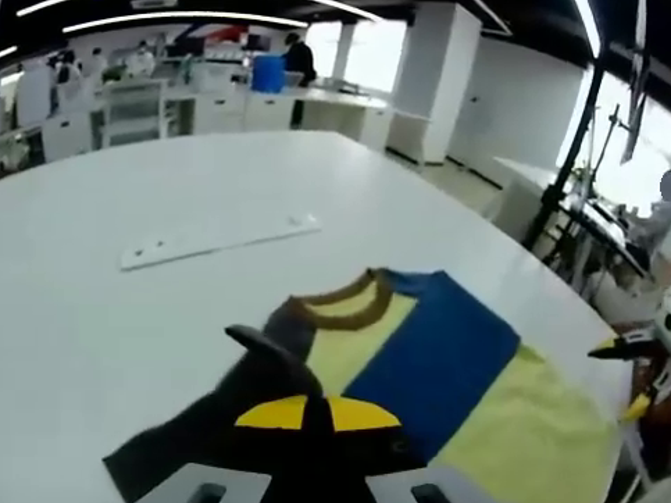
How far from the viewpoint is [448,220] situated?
1.925 ft

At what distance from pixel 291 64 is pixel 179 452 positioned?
4.674 meters

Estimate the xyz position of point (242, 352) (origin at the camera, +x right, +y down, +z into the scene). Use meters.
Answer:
(-0.083, 0.089, 0.243)

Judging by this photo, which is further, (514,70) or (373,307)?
(514,70)

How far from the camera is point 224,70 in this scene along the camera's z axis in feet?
5.691

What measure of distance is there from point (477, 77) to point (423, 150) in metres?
1.809

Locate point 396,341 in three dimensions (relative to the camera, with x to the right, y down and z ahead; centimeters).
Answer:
(6.3, 9.0, 28.6)

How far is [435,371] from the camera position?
0.260 metres

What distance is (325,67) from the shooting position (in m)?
5.379

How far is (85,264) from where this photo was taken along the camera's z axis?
0.905 ft

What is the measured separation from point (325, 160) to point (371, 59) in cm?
519.8

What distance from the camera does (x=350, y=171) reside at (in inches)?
27.56

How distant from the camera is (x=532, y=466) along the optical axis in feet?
0.596

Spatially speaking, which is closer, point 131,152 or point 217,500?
point 217,500

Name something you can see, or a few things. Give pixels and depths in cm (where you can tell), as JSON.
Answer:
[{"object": "collar", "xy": [346, 299], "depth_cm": 32.4}, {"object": "white strip", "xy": [221, 238], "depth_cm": 37.5}, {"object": "dark sleeve", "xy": [263, 363]}]

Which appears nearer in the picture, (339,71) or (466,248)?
(466,248)

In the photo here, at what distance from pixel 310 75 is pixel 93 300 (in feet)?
14.342

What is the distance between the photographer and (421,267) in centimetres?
41.6
